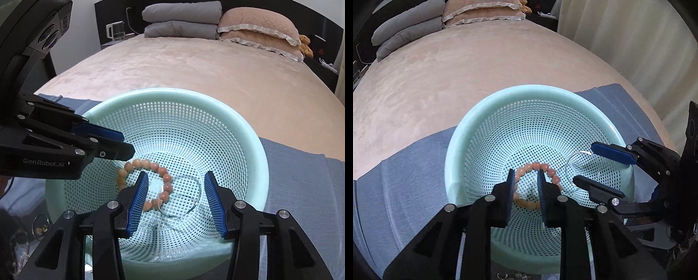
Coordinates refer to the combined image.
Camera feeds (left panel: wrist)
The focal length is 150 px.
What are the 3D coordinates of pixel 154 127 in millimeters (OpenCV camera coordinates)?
(-25, -17, 218)

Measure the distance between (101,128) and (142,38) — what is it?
1249 mm

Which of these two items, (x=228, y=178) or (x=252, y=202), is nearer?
(x=252, y=202)

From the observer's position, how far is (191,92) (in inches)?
7.45

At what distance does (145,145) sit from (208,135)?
90mm

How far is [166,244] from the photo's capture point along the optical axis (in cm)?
13.1

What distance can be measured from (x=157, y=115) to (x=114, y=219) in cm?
16.1

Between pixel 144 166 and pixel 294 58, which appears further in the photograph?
pixel 294 58

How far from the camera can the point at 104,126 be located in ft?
0.606

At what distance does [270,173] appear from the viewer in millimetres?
183

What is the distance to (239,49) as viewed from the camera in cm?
71.4

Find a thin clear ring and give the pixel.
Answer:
(187,196)

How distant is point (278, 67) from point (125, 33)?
61.99 inches

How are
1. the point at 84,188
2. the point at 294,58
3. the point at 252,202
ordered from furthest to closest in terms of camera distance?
the point at 294,58, the point at 84,188, the point at 252,202

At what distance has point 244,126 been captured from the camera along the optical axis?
0.478ft

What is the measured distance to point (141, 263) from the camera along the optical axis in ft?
0.261

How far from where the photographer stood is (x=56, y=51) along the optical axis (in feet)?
3.875

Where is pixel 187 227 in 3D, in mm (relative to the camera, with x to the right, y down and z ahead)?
(15, 94, 147)
